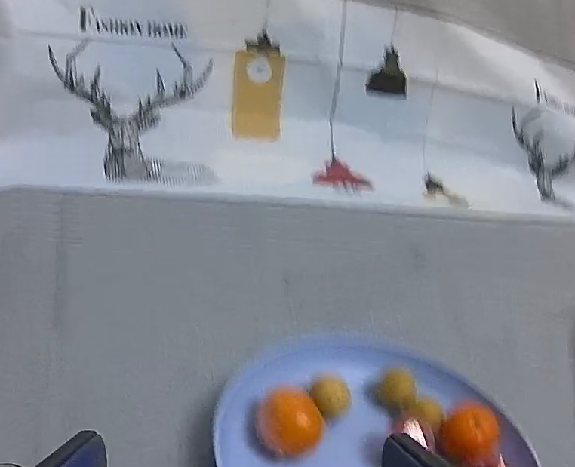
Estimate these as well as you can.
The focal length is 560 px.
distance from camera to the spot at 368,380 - 36.3 centimeters
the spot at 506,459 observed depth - 31.5 centimeters
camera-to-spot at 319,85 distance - 68.9 centimeters
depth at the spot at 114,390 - 31.6 centimeters
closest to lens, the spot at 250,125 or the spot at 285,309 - the spot at 285,309
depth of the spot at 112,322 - 37.0 centimeters
